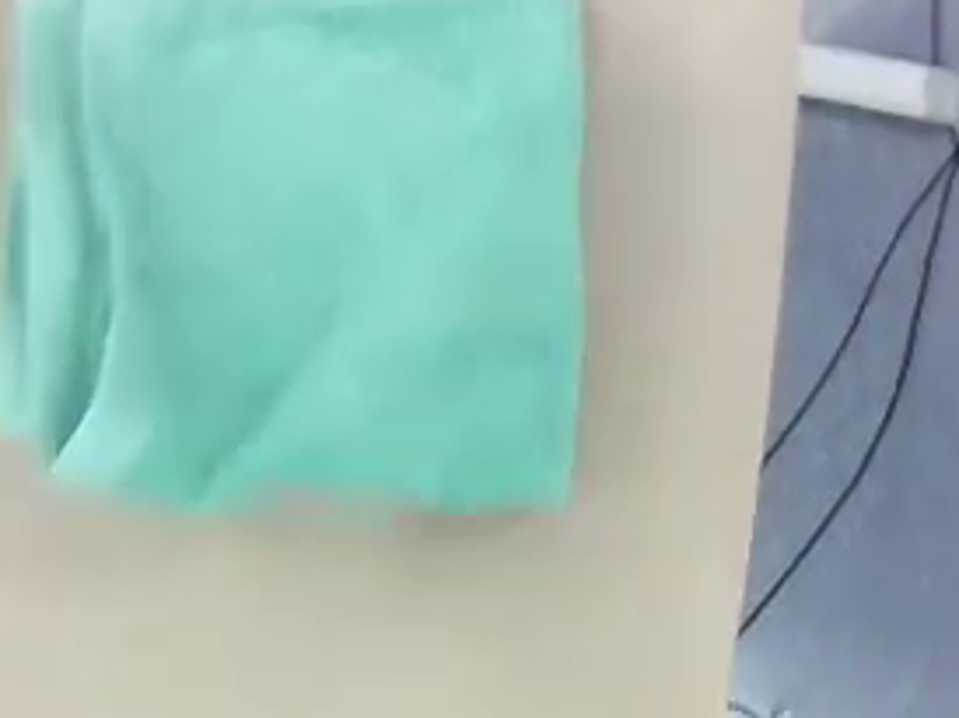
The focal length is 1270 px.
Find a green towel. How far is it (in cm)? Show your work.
Position in the image: (295, 215)
Edge pixels: (5, 214), (582, 234)
Apparent size = sqrt((582 - 5)^2 + (234 - 214)^2) = 577 px
Actual size: about 17.6 cm
Depth = focal length * actual size / apparent size = 1270 * 17.6 / 577 = 38.7 cm
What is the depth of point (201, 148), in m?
0.362
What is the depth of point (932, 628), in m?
1.359
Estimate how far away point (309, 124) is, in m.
0.366
